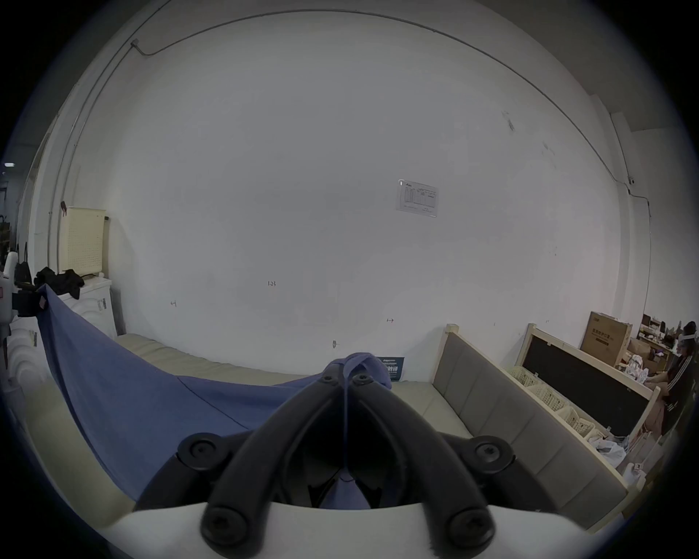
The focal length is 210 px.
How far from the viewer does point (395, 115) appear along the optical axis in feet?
2.853

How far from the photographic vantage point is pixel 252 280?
37.45 inches

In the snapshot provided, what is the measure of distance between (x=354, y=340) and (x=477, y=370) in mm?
613

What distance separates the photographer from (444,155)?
92.6 centimetres

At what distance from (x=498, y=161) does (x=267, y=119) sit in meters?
1.391

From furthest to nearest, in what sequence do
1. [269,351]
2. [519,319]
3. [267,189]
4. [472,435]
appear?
[519,319] → [269,351] → [267,189] → [472,435]

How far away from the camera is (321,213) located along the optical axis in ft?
3.061

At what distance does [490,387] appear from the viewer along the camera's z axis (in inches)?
23.16

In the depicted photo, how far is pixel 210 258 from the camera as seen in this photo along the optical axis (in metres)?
0.916

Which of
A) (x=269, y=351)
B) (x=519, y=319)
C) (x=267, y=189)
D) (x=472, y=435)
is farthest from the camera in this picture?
(x=519, y=319)

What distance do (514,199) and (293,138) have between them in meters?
1.371

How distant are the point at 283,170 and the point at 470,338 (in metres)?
1.409

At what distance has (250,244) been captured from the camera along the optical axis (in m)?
0.925

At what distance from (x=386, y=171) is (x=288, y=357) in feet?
3.538

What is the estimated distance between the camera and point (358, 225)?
37.61 inches

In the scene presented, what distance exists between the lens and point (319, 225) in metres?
0.941

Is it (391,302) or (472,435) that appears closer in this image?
(472,435)

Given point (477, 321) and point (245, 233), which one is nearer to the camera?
point (245, 233)

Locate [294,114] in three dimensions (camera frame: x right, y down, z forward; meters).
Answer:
(-0.288, -0.869, 0.832)

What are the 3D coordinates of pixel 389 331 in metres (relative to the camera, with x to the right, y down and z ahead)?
(0.209, 0.271, 1.049)

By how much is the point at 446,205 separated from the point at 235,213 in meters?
1.085

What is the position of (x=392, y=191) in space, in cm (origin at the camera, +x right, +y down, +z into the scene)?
(20.8, -43.1, 94.1)

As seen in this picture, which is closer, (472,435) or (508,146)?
(472,435)
